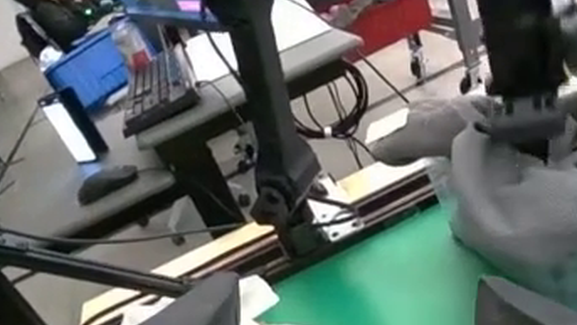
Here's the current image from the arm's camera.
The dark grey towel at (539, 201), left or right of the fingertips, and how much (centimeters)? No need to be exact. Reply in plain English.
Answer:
Relative to the jaws, the side-to-side position of the dark grey towel at (539, 201) is 18 centimeters to the right.
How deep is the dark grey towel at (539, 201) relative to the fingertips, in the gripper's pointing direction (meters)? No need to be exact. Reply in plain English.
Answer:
The axial distance from the jaws to the dark grey towel at (539, 201) is 0.33 meters.
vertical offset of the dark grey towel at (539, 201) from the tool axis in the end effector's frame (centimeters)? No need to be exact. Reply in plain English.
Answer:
The TCP, moving up or down in the gripper frame to center on the dark grey towel at (539, 201), needs to go 11 centimeters down.
